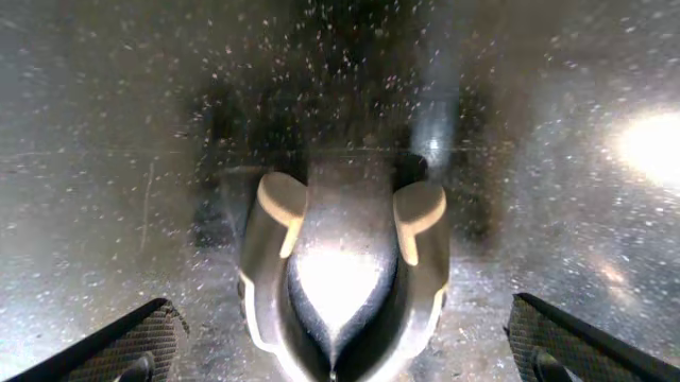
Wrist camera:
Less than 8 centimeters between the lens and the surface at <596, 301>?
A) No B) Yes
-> A
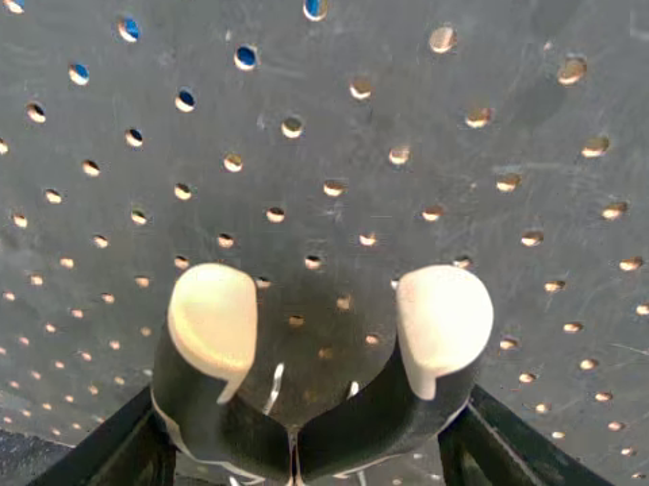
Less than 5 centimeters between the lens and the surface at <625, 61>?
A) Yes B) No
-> B
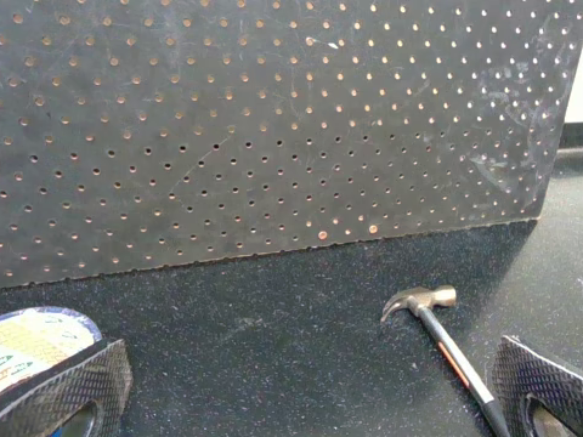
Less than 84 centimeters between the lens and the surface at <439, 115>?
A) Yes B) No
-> A
